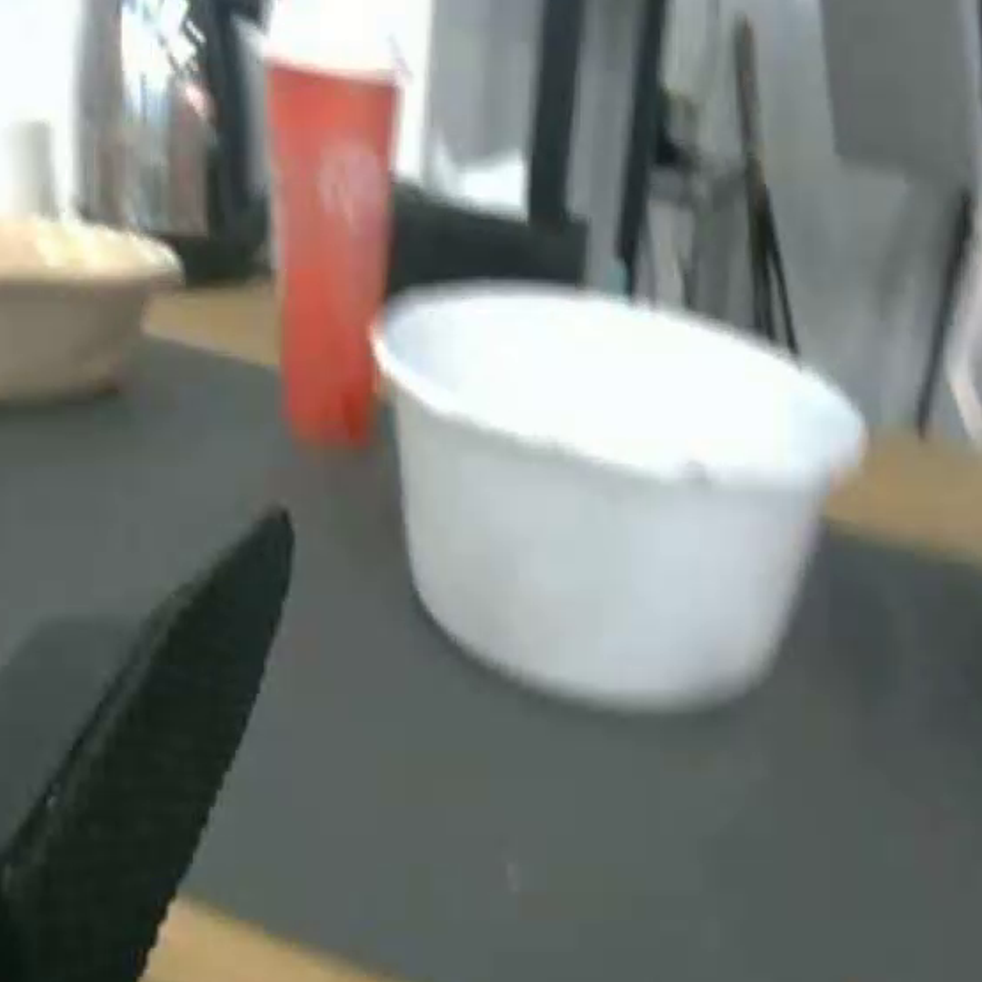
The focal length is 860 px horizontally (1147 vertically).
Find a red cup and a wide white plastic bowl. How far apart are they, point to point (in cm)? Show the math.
Red cup: at (329, 119), depth ≈ 48.8 cm
Wide white plastic bowl: at (618, 464), depth ≈ 31.3 cm
Gap across the image ≈ 22.3 cm
Depth gap = 48.8 - 31.3 = 17.5 cm
Straight-line distance = sqrt(gap across the image^2 + depth gap^2) = sqrt(22.3^2 + 17.5^2) = 28.3 cm
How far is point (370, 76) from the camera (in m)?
0.488
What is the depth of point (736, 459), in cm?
49.5
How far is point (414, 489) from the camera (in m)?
0.376
